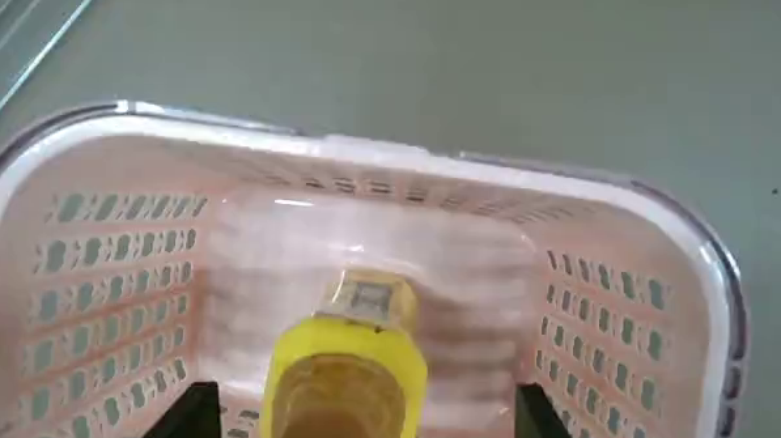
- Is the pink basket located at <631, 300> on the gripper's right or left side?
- To grasp the pink basket located at <631, 300>, the jaws have to slide right.
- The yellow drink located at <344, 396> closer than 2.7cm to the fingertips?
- yes
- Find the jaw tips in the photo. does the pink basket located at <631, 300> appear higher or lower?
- The pink basket located at <631, 300> is higher in the photo.
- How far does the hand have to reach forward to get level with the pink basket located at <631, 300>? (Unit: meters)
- Along the tool axis, the pink basket located at <631, 300> sits beyond the tool tip by 0.083m.
